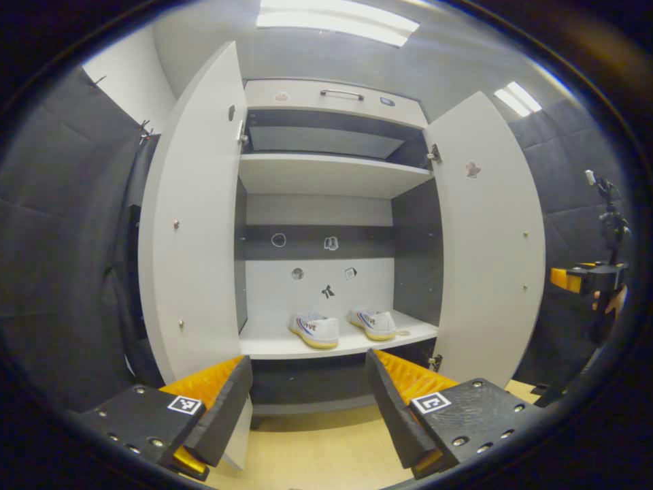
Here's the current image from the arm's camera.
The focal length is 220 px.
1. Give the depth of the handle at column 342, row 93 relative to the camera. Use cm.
around 48.9 cm
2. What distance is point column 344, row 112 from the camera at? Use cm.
around 48.5 cm
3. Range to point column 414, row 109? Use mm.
around 526 mm
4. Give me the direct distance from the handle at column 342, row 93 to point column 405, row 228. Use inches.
around 20.4 in
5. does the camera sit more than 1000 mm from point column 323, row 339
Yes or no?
no
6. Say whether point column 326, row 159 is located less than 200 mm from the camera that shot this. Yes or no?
no
